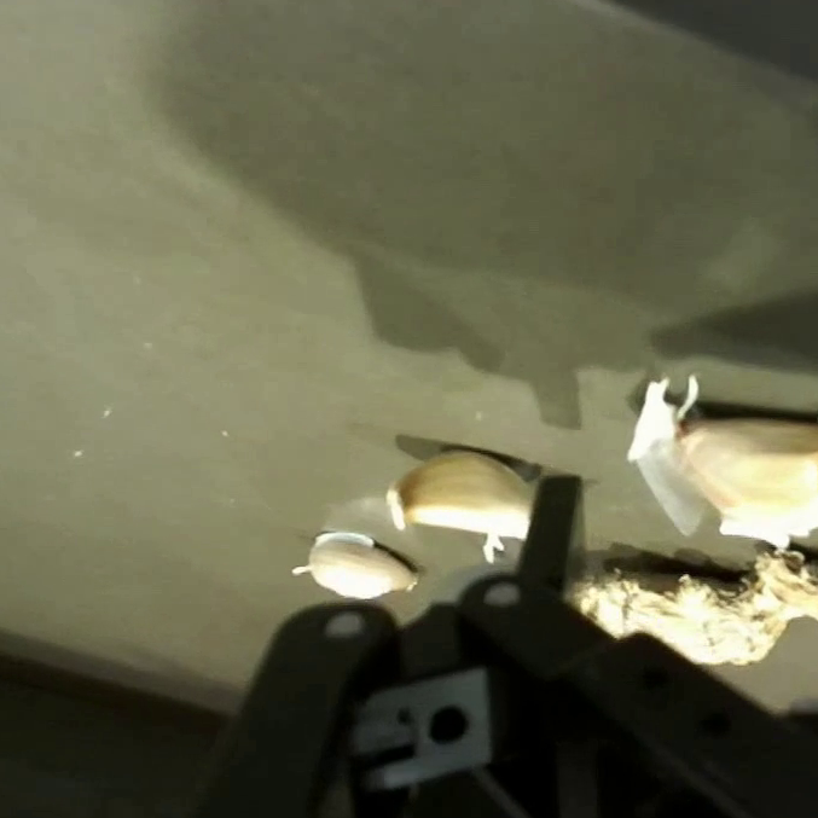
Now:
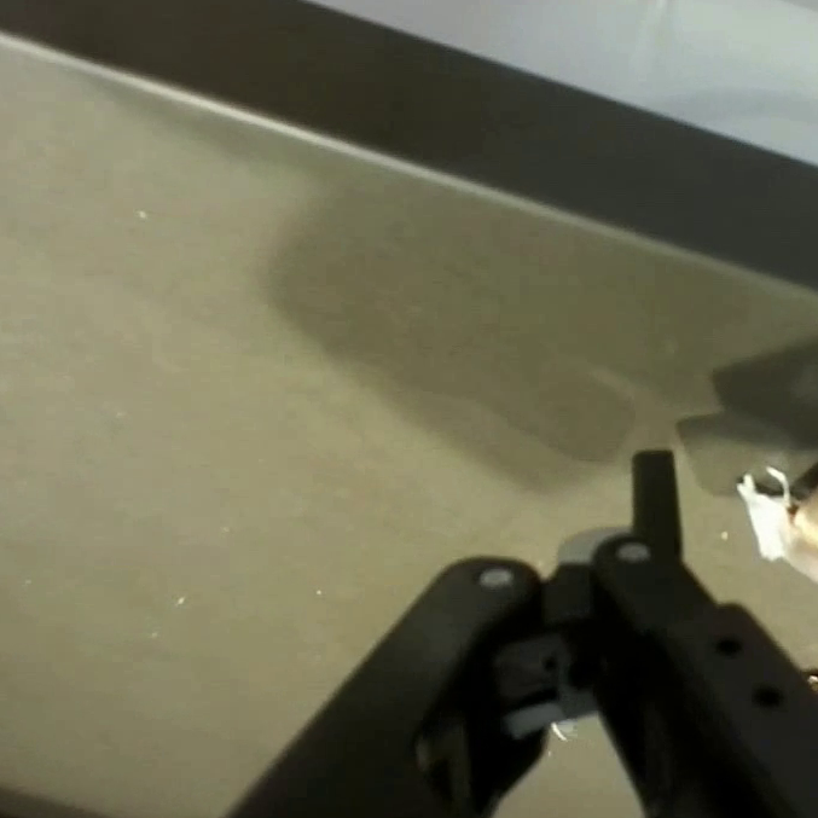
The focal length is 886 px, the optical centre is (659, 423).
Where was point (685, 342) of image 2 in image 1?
[669, 157]
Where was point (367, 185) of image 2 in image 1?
out of view
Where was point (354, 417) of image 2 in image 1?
[246, 231]
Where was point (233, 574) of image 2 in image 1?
[122, 408]
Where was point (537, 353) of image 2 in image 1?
[476, 161]
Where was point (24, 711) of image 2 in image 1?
out of view
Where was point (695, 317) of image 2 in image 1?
[684, 123]
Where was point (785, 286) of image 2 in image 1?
[808, 88]
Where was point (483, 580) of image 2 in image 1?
on the gripper
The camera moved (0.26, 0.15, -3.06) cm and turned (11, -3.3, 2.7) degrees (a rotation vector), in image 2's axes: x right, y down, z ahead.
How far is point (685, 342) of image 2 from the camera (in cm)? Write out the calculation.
Same point in image 1: (669, 157)
Lens distortion: small
With the camera's turn undone = (669, 157) rotated by (-11, 3.3, -2.7) degrees = (711, 333)
Shift in x = 711 - 685 = 26 px
Pixels from centre = 711 - 659 = 52 px
Depth = (focal length * move right - pixels from centre * move ahead) / shift = (886 * 0.26 - 52 * (-3.06)) / 26 = (230.36 - (-159.12)) / 26 = 389.48 / 26 = 15.0 cm
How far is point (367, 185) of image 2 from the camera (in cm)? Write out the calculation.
Same point in image 1: out of view, so can't triangulate
Depth ≈ 14.5 cm
